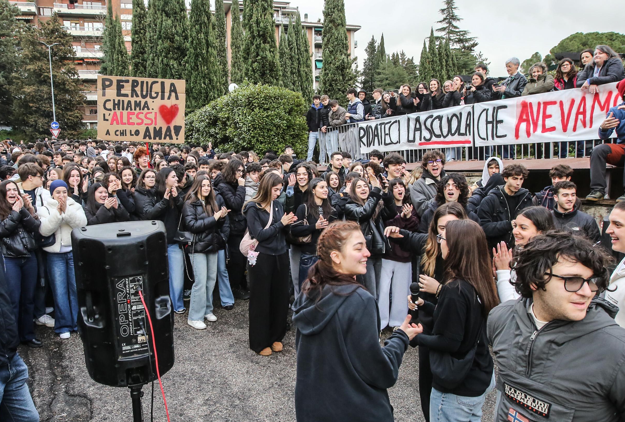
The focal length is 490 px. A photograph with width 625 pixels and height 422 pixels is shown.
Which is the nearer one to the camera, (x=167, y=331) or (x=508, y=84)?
(x=167, y=331)

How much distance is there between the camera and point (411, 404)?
4.68m

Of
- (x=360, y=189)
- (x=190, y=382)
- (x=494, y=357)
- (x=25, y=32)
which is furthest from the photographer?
(x=25, y=32)

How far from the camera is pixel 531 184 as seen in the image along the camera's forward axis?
879cm

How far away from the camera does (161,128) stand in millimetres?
9991

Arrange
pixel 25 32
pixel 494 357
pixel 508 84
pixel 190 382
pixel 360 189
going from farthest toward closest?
pixel 25 32 > pixel 508 84 > pixel 360 189 > pixel 190 382 > pixel 494 357

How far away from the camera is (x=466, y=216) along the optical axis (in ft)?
16.0

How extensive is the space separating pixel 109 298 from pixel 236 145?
555 inches

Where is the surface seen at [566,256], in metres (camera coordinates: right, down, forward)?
(0.96, 0.18, 2.00)

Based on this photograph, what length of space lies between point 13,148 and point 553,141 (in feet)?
44.7

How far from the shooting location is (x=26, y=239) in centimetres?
551

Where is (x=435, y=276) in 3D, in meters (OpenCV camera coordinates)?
(0.88, 0.48, 3.69)

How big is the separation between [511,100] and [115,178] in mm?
6604

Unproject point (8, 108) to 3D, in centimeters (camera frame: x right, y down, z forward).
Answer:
(-2651, -894, 4097)

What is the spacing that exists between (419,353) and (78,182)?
213 inches

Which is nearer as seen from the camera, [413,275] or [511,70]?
[413,275]

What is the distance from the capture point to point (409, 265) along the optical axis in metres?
6.60

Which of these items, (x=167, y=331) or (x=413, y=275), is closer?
(x=167, y=331)

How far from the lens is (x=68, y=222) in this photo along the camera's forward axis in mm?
5923

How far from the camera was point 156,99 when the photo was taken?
9.80 metres

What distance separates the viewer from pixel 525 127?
8740 mm

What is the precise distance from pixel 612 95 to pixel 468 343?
6205mm

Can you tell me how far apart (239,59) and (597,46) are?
1665 centimetres
